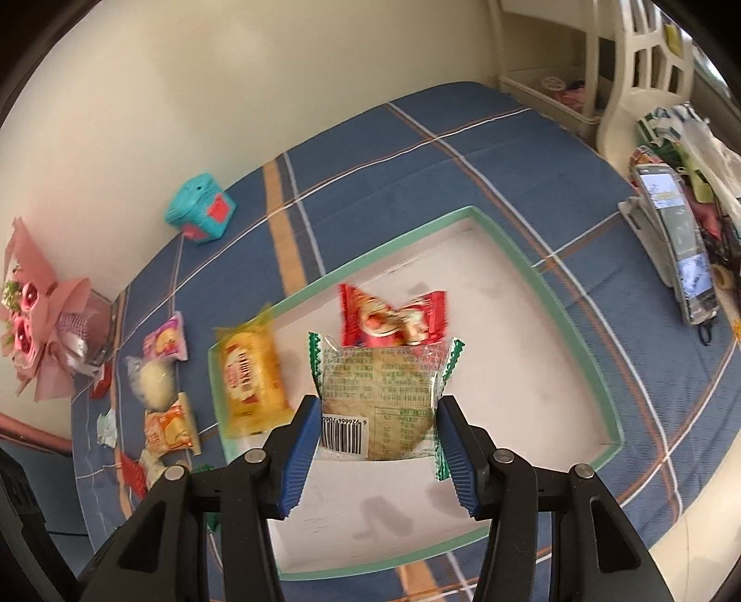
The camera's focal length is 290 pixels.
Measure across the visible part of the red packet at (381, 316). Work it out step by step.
Physical span ≈ 7.6 cm
Opposite edges: (342, 315), (445, 318)
Apparent span = √((445 − 342)² + (318 − 315)²) = 103 px
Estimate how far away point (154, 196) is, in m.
0.35
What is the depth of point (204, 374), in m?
0.28
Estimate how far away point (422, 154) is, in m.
0.31
